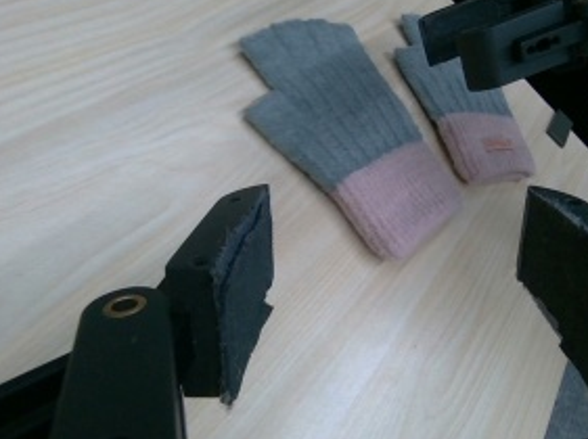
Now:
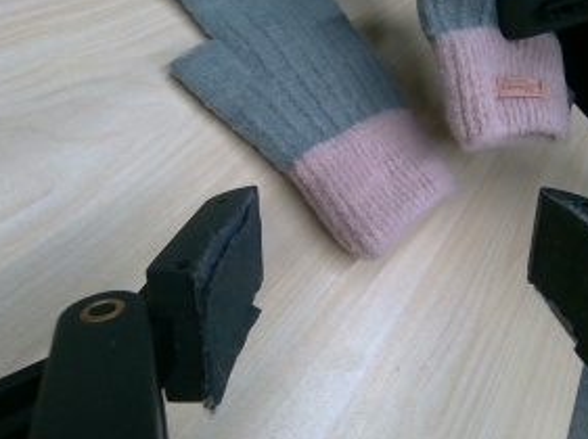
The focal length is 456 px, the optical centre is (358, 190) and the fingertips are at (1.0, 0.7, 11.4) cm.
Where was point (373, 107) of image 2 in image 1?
[397, 141]
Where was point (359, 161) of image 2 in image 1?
[386, 184]
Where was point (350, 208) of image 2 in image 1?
[379, 221]
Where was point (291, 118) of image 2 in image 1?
[334, 151]
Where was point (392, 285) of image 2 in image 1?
[411, 282]
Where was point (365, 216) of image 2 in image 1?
[390, 227]
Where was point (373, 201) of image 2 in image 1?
[396, 216]
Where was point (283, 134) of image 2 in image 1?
[328, 164]
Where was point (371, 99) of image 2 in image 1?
[395, 134]
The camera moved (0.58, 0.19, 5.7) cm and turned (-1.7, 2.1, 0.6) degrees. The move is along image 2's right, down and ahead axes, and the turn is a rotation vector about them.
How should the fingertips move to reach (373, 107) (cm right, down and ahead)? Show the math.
Same point in image 1: (397, 141)
Lens distortion: small
With the camera's turn undone = (397, 141) rotated by (1.7, -2.1, -0.6) degrees = (380, 127)
Shift in y = 127 - 107 = 20 px
Pixels from centre = 127 - 190 = -63 px
Depth = (focal length × move down - pixels from centre × move ahead) / shift = (456 × 0.19 - (-63) × 5.7) / 20 = (86.64 - (-359.1)) / 20 = 445.74 / 20 = 22.3 cm
Right of the camera = (x - centre x) × depth / focal length = (373 - 358) × 22.3 / 456 = 0.7 cm
Down from the camera = (y - centre y) × depth / focal length = (107 - 190) × 22.3 / 456 = -4.1 cm
From the fingertips = (right, down, depth) - fingertips = (0.7, -4.1, 22.3) - (1.0, 0.7, 11.4) = (-0.3, -4.8, 10.9) cm
Would closing now pinch that exact spot? no
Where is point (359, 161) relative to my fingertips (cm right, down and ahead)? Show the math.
Same point in image 1: (386, 184)
Lens distortion: small
With the camera's turn undone = (386, 184) rotated by (1.7, -2.1, -0.6) degrees = (369, 170)
Shift in x = 369 - 359 = 10 px
Pixels from centre = 369 - 358 = 11 px
Depth = (focal length × move right - pixels from centre × move ahead) / shift = (456 × 0.58 - 11 × 5.7) / 10 = (264.48 - 62.7) / 10 = 201.78 / 10 = 20.2 cm
Right of the camera = (x - centre x) × depth / focal length = (359 - 358) × 20.2 / 456 = 0.0 cm
Down from the camera = (y - centre y) × depth / focal length = (161 - 190) × 20.2 / 456 = -1.3 cm
From the fingertips = (right, down, depth) - fingertips = (0.0, -1.3, 20.2) - (1.0, 0.7, 11.4) = (-1.0, -2.0, 8.8) cm
Would closing now pinch that exact spot? no
